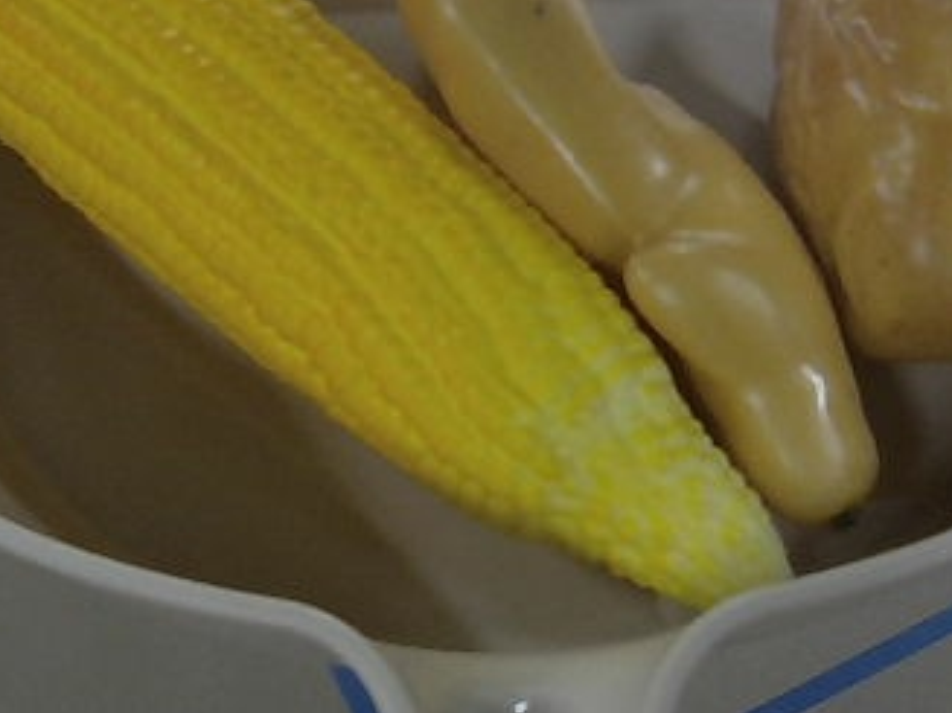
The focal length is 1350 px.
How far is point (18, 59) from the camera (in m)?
0.19
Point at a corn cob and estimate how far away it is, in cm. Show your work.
Pixel: (120, 42)
Edge pixels: (205, 313), (403, 85)
Size in the image = √((403 − 205)² + (313 − 85)²) = 302 px
Real size ≈ 4.2 cm
Distance from the camera = focal length × real size / size in the image = 1350 × 4.2 / 302 = 18.8 cm
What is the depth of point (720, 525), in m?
0.17
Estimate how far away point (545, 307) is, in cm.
17.5
